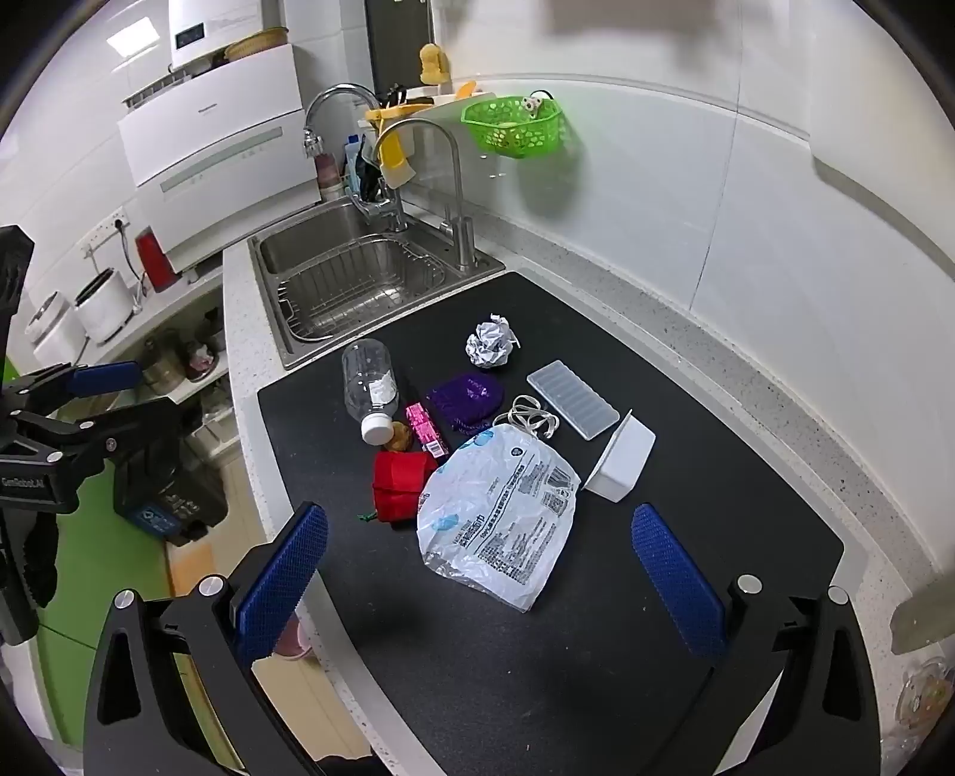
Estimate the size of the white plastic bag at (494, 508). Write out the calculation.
Real size ≈ 12.5 cm
Opposite edges: (430, 477), (565, 543)
Apparent size = √((565 - 430)² + (543 - 477)²) = 150 px
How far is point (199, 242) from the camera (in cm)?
79.4
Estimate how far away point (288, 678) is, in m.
0.806
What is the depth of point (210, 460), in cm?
126.9
